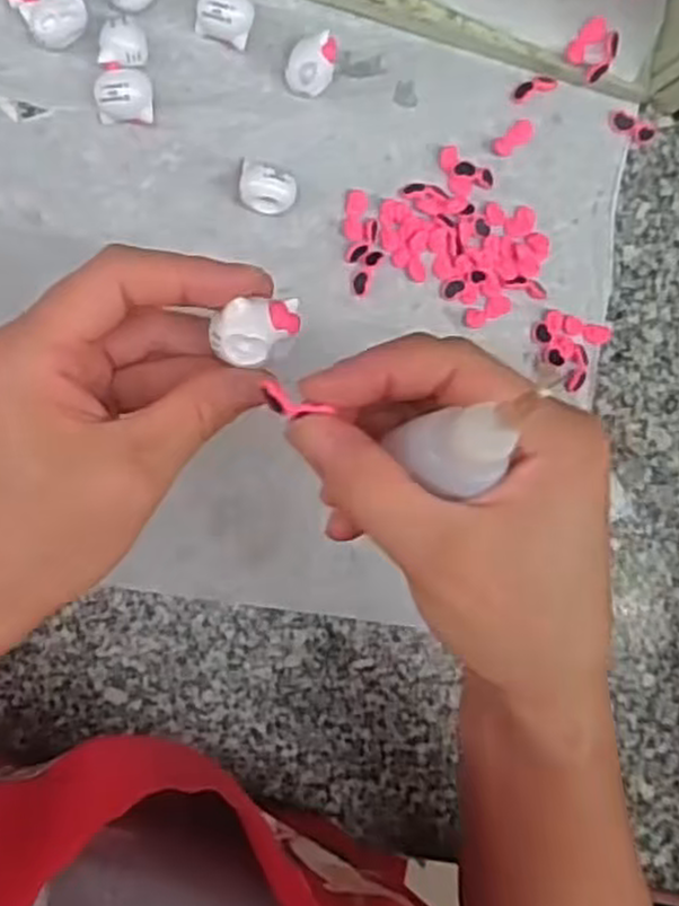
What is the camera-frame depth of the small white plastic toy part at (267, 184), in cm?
38.9
